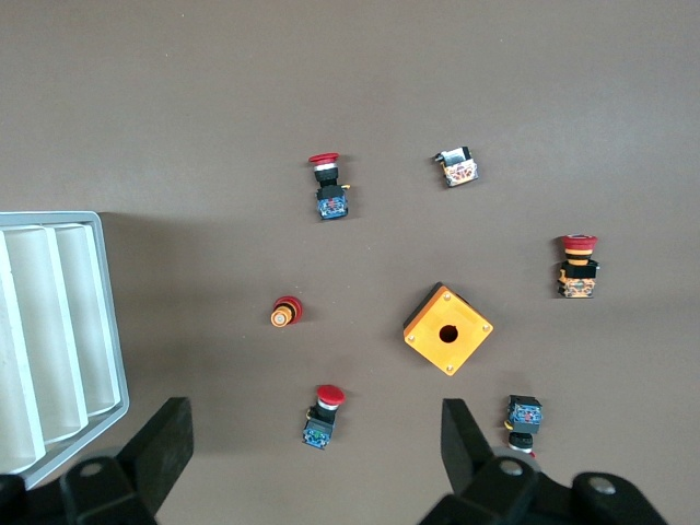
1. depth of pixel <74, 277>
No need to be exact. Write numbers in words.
five hundred twenty-five millimetres
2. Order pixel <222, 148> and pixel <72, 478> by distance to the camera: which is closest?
pixel <72, 478>
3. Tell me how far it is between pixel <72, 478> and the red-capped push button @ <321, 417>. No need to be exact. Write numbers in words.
four hundred eighty-three millimetres
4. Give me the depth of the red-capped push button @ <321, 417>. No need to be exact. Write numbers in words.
five hundred sixty-one millimetres
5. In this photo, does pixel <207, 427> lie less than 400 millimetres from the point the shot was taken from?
no
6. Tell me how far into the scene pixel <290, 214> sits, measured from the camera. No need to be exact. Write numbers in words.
five hundred forty-five millimetres
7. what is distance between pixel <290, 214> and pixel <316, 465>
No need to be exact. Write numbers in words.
three hundred fifty-one millimetres
